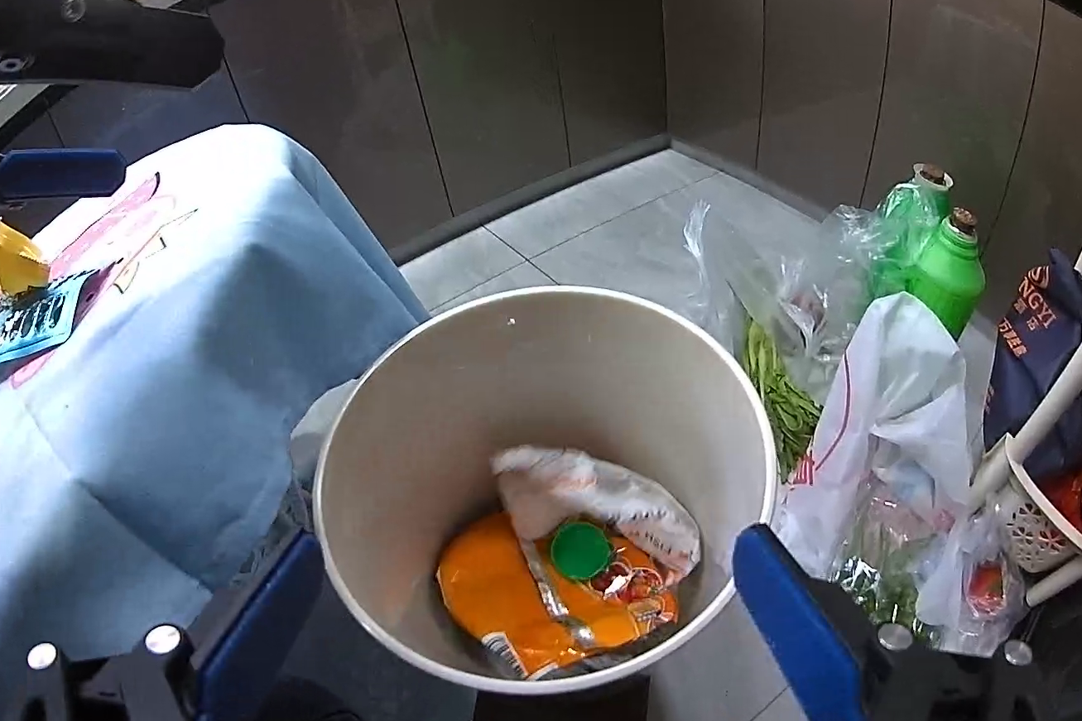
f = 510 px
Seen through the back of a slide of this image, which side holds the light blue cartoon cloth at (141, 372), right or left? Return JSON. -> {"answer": "right"}
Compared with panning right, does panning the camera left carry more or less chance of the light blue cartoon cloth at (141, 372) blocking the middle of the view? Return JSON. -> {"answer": "more"}
